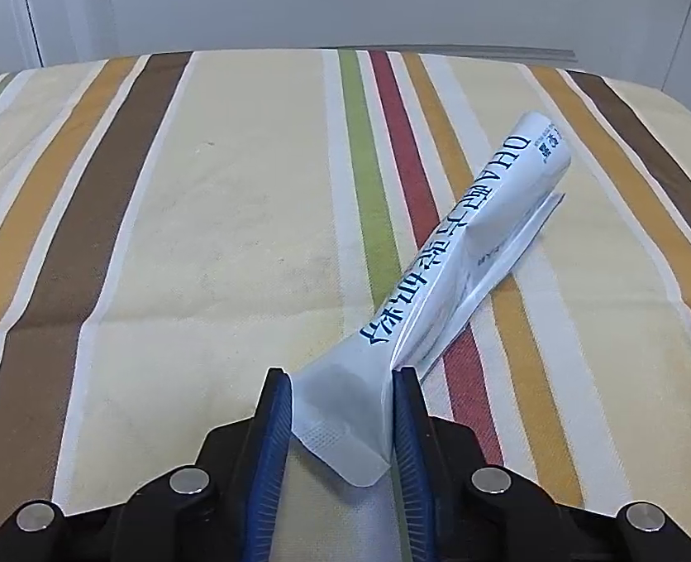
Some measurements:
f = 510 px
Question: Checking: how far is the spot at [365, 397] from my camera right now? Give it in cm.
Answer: Around 11.7 cm

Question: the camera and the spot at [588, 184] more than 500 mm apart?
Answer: No

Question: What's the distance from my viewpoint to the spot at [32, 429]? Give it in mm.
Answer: Around 131 mm

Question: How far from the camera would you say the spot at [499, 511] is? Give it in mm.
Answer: Around 71 mm

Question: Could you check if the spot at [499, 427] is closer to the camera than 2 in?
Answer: No

